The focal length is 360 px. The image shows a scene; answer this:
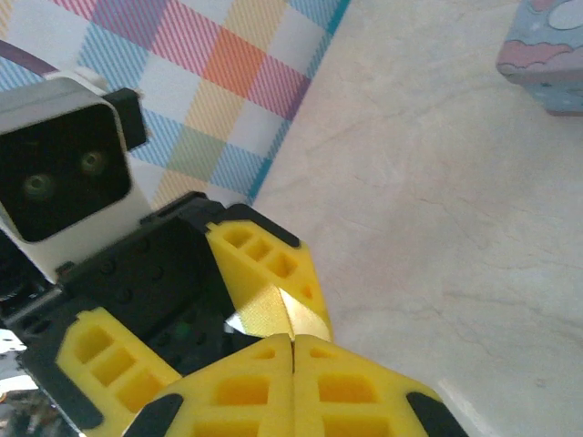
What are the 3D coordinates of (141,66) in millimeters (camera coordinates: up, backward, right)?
(246, -567, -232)

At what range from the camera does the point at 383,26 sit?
49.4cm

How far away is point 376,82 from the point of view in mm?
473

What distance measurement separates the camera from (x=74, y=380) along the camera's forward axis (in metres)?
0.10

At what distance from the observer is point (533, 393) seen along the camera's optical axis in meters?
0.24

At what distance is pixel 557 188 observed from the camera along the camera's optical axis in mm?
266

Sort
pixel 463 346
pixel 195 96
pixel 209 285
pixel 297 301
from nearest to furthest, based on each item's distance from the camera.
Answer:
pixel 297 301
pixel 209 285
pixel 463 346
pixel 195 96

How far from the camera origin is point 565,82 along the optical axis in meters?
0.23

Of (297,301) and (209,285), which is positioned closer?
(297,301)

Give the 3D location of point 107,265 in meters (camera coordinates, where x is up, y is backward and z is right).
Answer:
(-0.017, -0.136, -0.069)

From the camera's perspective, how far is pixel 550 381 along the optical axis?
0.24 m

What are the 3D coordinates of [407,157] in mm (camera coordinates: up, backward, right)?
(68, -395, 133)

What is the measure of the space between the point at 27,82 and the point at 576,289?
0.68 m

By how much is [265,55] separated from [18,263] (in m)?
0.56

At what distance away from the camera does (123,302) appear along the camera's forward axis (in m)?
0.14

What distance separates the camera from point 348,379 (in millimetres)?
70

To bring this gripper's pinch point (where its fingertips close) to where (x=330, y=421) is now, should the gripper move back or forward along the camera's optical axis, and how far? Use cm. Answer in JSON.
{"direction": "back", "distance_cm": 3.6}

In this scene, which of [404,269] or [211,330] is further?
[404,269]

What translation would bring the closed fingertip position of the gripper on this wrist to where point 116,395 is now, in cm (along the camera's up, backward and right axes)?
(-1.4, -0.7, -5.0)

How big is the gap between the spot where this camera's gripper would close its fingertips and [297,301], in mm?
35

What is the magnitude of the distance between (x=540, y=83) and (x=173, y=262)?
26.1cm

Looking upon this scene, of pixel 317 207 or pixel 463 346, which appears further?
pixel 317 207

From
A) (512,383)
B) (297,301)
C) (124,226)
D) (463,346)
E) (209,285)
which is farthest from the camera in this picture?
(463,346)

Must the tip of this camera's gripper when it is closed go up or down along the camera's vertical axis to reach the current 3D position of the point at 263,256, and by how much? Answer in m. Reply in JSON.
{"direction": "up", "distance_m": 0.020}

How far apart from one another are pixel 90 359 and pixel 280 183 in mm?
519

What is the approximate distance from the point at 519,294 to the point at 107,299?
10.96 inches

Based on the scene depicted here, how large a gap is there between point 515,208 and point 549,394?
135 millimetres
